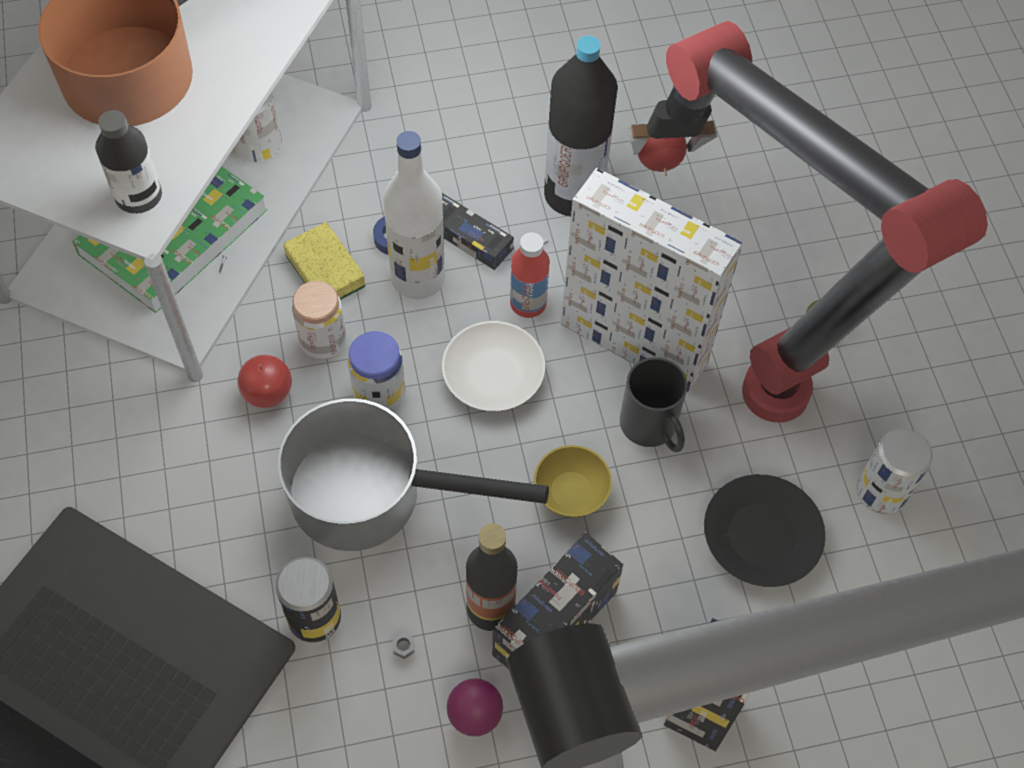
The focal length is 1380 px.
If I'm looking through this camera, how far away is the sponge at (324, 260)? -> 6 feet
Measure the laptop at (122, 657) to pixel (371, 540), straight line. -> 1 foot
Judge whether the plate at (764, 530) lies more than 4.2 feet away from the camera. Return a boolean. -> True
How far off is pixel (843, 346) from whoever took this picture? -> 6 feet
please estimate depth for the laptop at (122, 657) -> 5 feet
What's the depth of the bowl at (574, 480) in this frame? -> 6 feet
